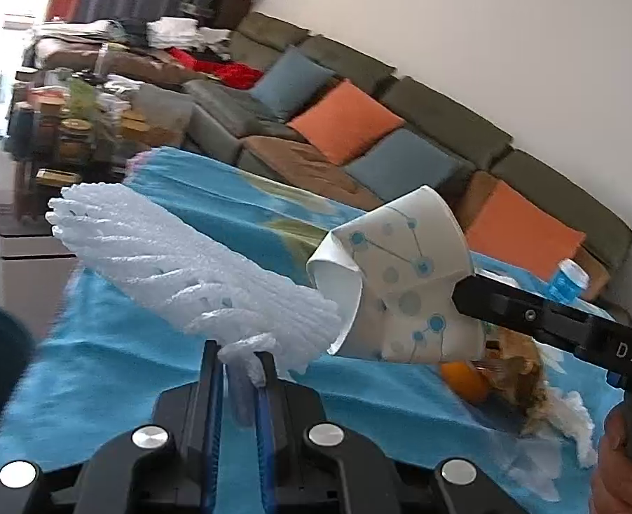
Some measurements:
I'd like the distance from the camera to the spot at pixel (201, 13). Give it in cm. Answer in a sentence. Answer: The spot at pixel (201, 13) lies at roughly 277.5 cm from the camera.
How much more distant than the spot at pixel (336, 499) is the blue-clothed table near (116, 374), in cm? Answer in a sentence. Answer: With the spot at pixel (336, 499) set to zero depth, the blue-clothed table near (116, 374) sits at 11.7 cm.
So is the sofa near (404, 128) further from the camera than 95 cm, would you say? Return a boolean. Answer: True
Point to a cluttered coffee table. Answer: (81, 128)
